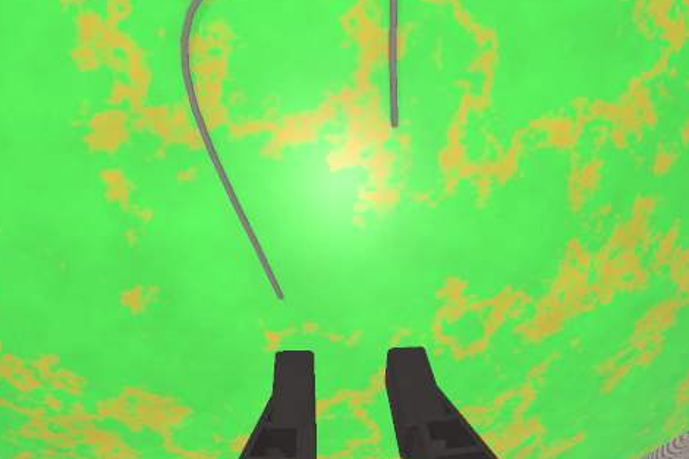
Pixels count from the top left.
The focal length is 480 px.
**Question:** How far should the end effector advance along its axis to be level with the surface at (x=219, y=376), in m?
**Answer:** 0.187

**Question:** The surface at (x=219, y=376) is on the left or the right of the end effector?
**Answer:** left

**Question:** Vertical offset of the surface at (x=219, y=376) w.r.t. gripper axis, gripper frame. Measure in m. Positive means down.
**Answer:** 0.167

